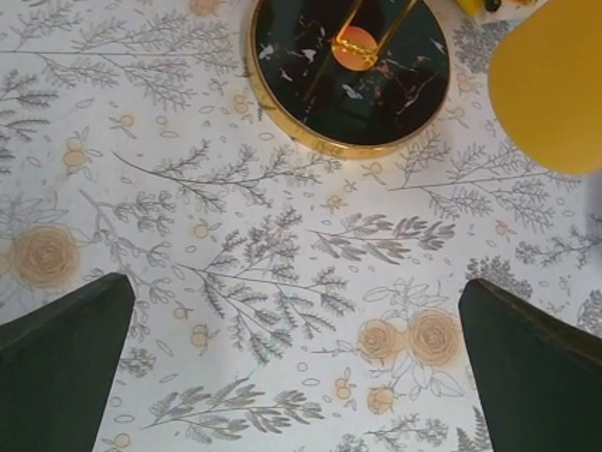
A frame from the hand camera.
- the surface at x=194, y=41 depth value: 38.9 cm.
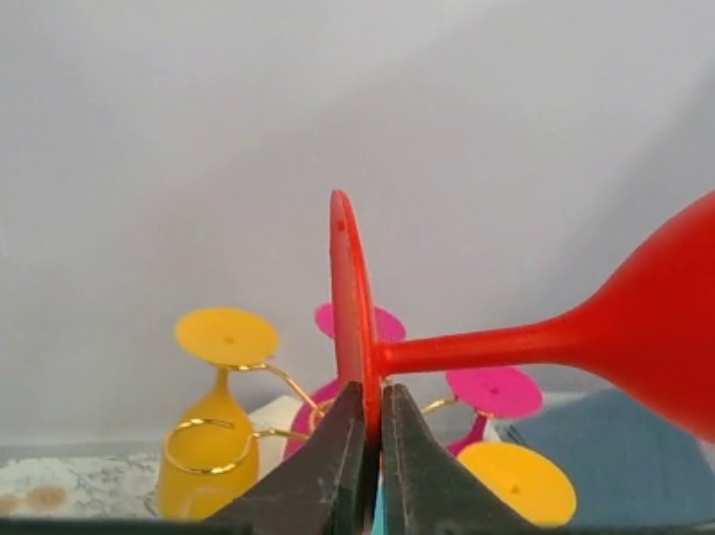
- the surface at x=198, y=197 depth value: 72.2 cm.
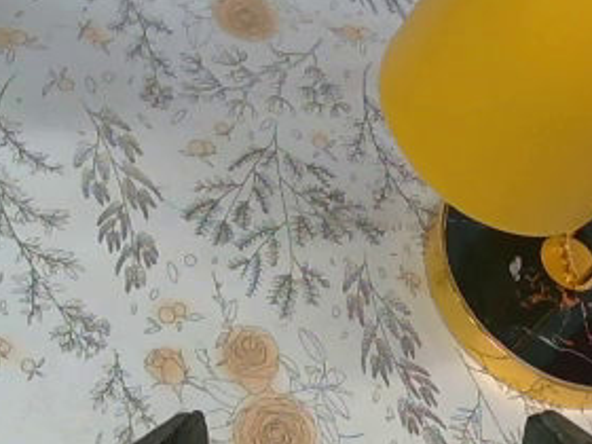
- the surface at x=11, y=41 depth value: 45.2 cm.
